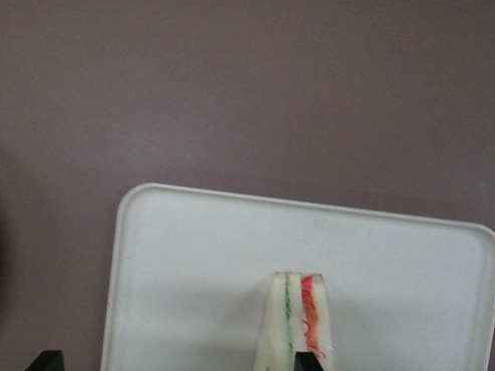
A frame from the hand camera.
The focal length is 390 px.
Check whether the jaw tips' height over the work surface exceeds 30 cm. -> No
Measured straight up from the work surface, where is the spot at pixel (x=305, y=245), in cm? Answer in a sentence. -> It's 0.0 cm up.
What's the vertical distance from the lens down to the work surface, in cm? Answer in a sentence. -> It's 38.7 cm up.
